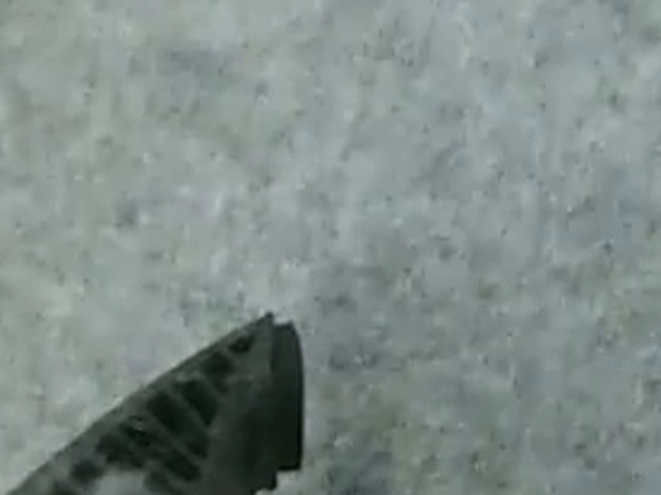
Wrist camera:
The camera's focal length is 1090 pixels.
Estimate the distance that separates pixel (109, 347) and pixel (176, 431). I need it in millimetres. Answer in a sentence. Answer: Taking depth into account, pixel (109, 347) and pixel (176, 431) are 27mm apart.
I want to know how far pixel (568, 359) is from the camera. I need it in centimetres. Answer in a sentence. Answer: The range from the camera to pixel (568, 359) is 14.3cm.
